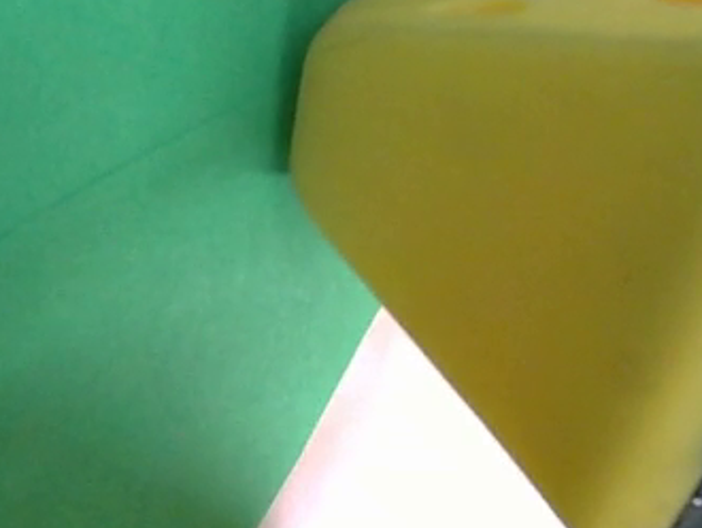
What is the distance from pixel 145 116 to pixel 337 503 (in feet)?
0.18

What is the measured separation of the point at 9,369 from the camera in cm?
5.9

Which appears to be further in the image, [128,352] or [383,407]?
[383,407]

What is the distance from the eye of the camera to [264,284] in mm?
76

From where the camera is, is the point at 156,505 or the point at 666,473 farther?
the point at 156,505

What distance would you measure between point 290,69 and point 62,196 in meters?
0.02

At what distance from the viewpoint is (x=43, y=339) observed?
60mm

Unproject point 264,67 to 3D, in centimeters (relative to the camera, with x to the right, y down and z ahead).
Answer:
(-0.7, -1.6, 6.7)

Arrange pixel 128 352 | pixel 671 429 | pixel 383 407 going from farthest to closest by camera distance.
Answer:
pixel 383 407 → pixel 128 352 → pixel 671 429

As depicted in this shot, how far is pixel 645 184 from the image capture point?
43mm

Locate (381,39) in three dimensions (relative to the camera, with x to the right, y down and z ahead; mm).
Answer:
(2, -16, 61)

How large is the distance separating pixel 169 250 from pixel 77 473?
0.79 inches

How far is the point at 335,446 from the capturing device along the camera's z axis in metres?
0.09

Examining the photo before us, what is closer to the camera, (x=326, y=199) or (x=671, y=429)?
(x=671, y=429)

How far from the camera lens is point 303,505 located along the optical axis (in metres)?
0.09

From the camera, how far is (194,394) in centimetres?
7.4

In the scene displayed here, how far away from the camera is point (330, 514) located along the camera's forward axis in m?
0.10

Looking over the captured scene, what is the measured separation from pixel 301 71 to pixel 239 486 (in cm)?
4.1

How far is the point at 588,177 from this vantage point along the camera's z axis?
4.6cm

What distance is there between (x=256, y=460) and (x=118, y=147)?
38 mm

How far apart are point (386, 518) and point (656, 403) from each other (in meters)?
0.07

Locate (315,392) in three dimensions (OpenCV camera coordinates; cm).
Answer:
(-0.4, 1.4, 8.8)

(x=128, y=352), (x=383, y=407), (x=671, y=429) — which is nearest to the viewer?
(x=671, y=429)
